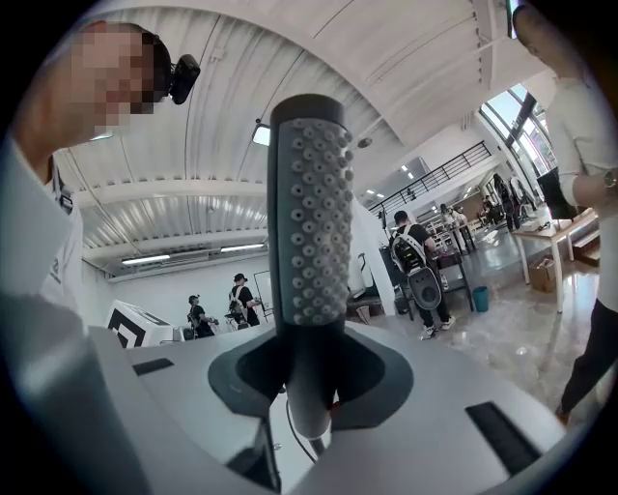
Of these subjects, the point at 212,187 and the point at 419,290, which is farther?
the point at 212,187

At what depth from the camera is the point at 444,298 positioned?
1.382m

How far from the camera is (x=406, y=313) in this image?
7.448ft

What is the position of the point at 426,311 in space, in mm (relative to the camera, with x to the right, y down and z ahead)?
(1358, 741, 1416)

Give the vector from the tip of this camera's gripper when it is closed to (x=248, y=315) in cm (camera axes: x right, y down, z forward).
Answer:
(-125.1, 124.2, 250.0)

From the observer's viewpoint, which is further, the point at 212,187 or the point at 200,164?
the point at 212,187

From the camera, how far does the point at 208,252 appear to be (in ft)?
11.232

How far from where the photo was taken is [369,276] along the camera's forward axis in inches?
127.02

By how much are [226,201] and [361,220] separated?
8.188ft

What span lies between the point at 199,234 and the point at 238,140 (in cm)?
236.2

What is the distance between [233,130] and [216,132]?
0.173 m

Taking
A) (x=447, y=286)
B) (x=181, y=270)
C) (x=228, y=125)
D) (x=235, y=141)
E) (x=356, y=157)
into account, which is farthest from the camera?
(x=181, y=270)

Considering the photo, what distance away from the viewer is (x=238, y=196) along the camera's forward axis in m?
2.245

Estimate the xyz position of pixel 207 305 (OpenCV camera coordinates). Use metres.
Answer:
(-2.959, 1.576, 3.442)

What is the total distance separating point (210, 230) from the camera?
2.840m

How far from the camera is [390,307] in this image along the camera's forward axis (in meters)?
2.476

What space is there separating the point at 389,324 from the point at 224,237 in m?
3.794

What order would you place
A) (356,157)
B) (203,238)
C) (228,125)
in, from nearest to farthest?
(228,125)
(356,157)
(203,238)

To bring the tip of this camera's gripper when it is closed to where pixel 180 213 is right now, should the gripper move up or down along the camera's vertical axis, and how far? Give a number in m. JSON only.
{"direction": "up", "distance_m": 0.673}

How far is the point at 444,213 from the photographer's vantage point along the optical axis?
3.371 metres

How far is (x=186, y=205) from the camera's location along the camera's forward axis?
1.865 m

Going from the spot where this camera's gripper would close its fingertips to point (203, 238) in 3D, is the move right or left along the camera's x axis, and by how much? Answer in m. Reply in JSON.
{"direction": "left", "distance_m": 2.398}

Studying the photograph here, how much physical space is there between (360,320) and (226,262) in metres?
4.077

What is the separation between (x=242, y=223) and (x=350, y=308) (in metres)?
3.151

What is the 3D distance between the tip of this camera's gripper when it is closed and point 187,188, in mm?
2224

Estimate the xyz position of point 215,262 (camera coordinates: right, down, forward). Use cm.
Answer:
(-279.6, 36.7, 377.5)

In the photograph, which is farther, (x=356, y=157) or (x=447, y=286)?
(x=356, y=157)
